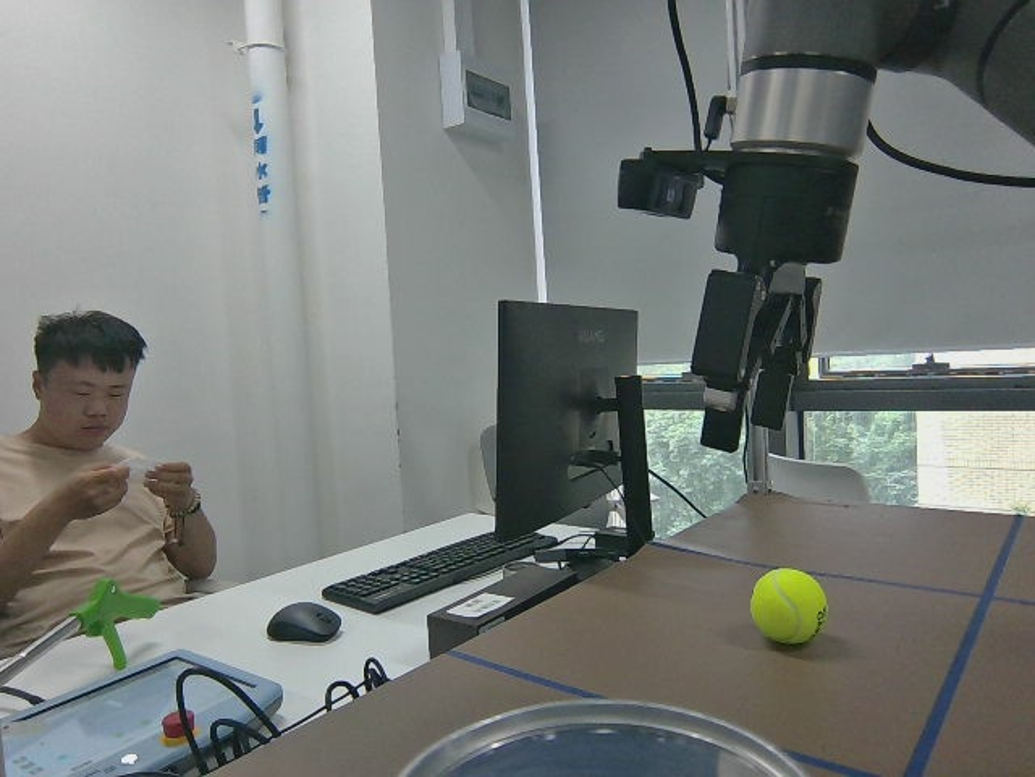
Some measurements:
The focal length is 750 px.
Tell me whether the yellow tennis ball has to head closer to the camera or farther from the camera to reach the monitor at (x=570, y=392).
farther
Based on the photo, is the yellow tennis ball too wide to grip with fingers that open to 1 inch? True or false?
true
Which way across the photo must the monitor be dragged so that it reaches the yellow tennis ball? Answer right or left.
right
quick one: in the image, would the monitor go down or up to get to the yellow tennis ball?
down
